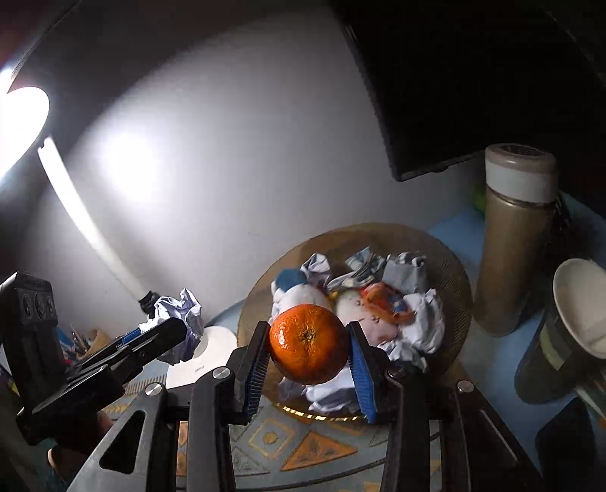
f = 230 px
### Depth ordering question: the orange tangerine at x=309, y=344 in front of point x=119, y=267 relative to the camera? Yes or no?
Yes

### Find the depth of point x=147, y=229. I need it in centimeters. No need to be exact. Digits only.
29

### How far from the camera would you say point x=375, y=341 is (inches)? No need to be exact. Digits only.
8

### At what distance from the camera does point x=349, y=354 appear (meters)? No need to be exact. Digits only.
0.10

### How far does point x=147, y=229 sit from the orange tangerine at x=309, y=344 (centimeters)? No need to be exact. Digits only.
32

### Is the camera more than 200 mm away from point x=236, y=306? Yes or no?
Yes

